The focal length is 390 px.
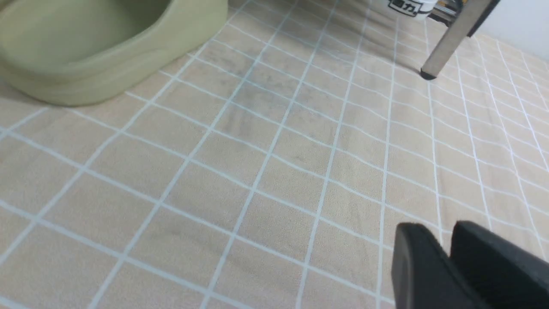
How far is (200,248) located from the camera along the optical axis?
0.223m

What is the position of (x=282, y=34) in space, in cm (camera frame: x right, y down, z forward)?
(0.0, -14.2, 43.6)

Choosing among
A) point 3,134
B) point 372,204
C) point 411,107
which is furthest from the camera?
point 411,107

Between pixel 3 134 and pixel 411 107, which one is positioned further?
pixel 411 107

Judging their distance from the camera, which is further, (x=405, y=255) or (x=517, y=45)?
(x=517, y=45)

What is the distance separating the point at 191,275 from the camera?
210 mm

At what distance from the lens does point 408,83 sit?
0.455 m

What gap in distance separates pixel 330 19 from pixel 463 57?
21.4 cm

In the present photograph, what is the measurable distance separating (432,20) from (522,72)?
16.2 cm

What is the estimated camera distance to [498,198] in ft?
1.157

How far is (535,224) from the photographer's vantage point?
1.128 feet

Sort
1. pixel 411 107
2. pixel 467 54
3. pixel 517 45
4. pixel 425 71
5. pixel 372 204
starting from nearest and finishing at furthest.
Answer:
pixel 372 204 < pixel 411 107 < pixel 425 71 < pixel 467 54 < pixel 517 45

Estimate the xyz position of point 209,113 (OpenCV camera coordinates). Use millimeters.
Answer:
(-58, -38, 306)

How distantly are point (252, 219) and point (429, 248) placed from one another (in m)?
0.165

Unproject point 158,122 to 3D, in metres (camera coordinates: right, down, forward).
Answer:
(-0.089, -0.029, 0.282)

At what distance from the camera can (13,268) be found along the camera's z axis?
183 mm

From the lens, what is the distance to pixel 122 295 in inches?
7.53

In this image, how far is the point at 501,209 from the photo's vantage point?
13.48 inches

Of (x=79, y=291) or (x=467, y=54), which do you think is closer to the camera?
(x=79, y=291)

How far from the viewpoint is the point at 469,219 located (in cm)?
31.9

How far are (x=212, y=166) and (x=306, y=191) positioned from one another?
7.0cm

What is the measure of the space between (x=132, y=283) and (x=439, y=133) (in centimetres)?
32.5
